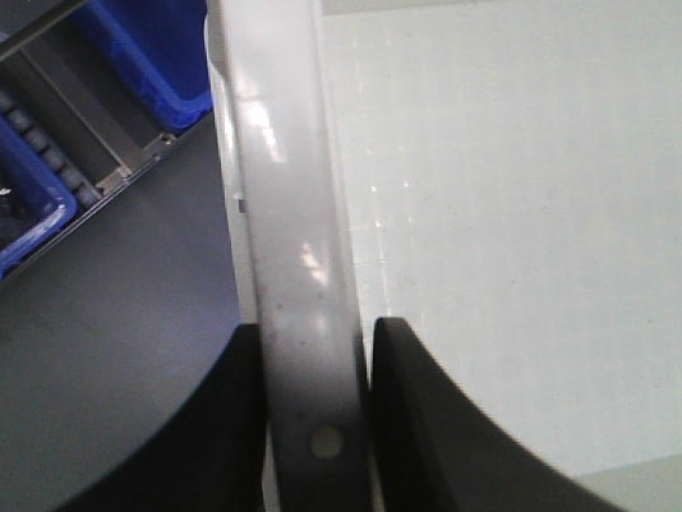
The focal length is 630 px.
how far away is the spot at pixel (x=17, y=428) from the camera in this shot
about 112.4 centimetres

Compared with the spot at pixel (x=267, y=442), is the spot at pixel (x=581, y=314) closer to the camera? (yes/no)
no

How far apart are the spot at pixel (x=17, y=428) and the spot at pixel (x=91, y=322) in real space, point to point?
about 22.1 centimetres

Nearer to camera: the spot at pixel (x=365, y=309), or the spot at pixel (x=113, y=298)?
the spot at pixel (x=365, y=309)

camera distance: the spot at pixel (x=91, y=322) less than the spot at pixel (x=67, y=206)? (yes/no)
no

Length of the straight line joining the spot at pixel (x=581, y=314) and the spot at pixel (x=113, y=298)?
about 95.2 centimetres

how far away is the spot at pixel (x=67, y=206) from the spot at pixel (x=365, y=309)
about 62.9 centimetres

